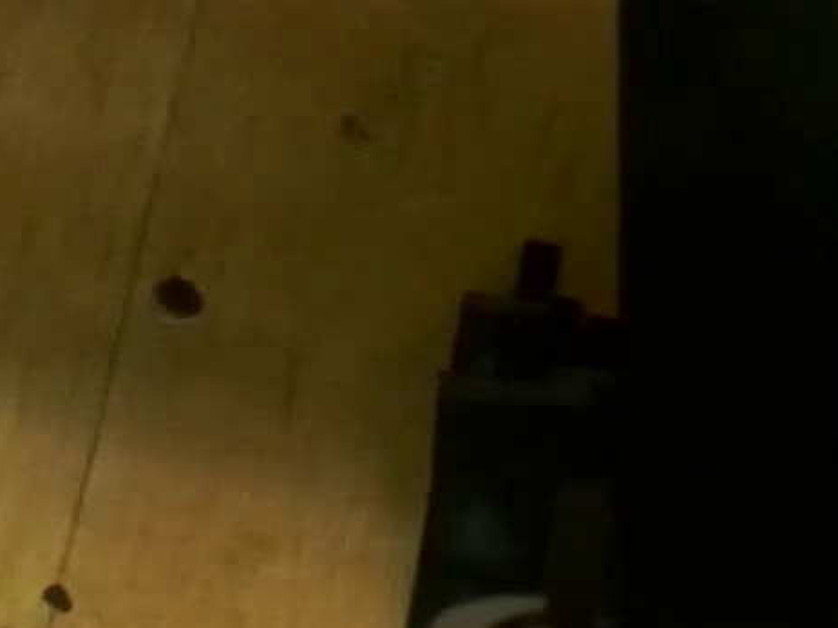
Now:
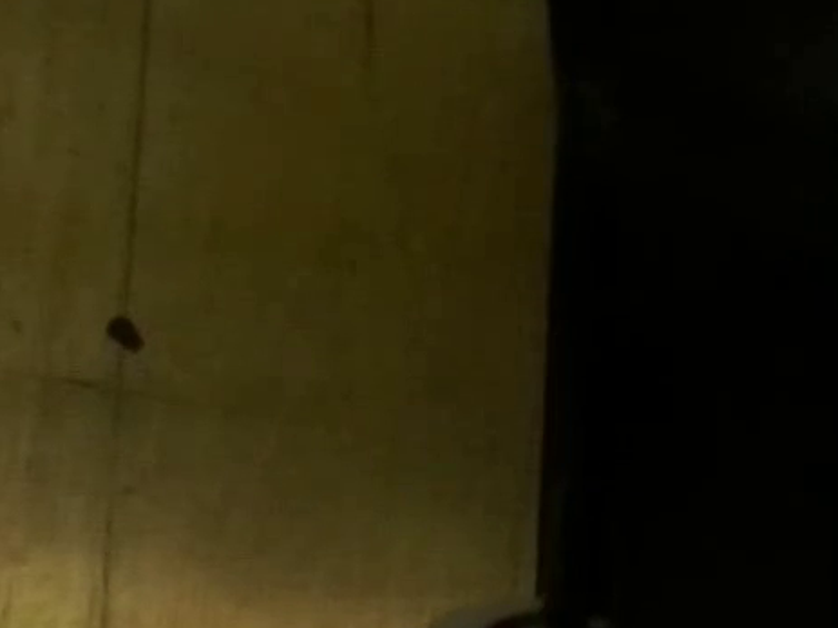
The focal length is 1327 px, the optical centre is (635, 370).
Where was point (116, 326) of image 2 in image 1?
[51, 592]
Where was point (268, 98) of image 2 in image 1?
[202, 436]
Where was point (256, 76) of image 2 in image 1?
[194, 420]
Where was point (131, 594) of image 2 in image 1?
out of view
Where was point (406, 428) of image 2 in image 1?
out of view
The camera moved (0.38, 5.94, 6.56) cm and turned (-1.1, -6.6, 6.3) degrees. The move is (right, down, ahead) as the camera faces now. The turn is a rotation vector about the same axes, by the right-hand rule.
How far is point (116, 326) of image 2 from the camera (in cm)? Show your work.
Same point in image 1: (51, 592)
Lens distortion: small
With the camera's turn undone = (51, 592) rotated by (1.1, 6.6, -6.3) degrees = (251, 609)
Shift in y = 609 - 326 = 283 px
Pixels from centre = 609 - 370 = 239 px
Depth = (focal length × move down - pixels from centre × move ahead) / shift = (1327 × 5.94 - 239 × 6.56) / 283 = (7882.38 - 1567.84) / 283 = 6314.54 / 283 = 22.3 cm
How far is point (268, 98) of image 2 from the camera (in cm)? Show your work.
Same point in image 1: (202, 436)
Lens distortion: small
With the camera's turn undone = (202, 436) rotated by (1.1, 6.6, -6.3) degrees = (374, 446)
Shift in y = 446 - 98 = 348 px
Pixels from centre = 446 - 370 = 76 px
Depth = (focal length × move down - pixels from centre × move ahead) / shift = (1327 × 5.94 - 76 × 6.56) / 348 = (7882.38 - 498.56) / 348 = 7383.82 / 348 = 21.2 cm
